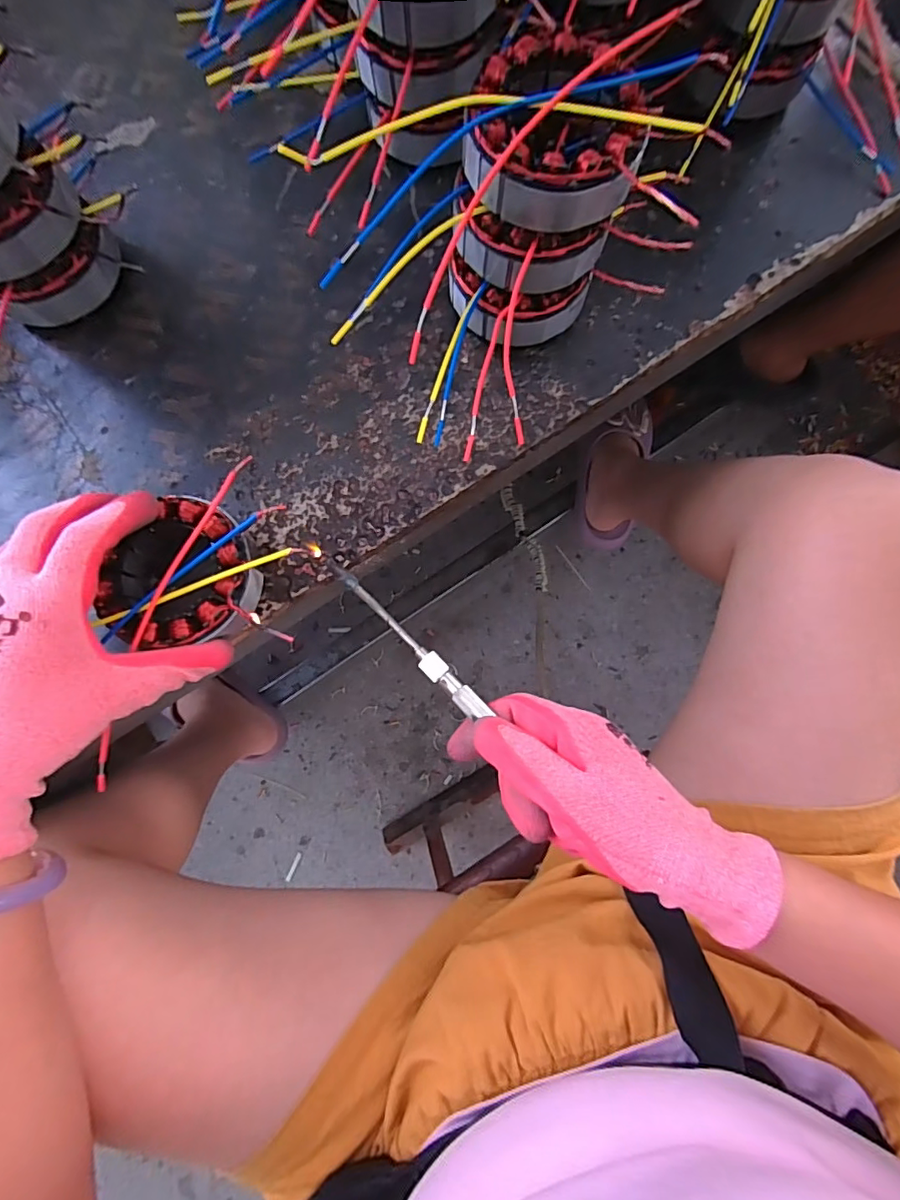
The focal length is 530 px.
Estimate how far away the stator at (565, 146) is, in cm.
25.4
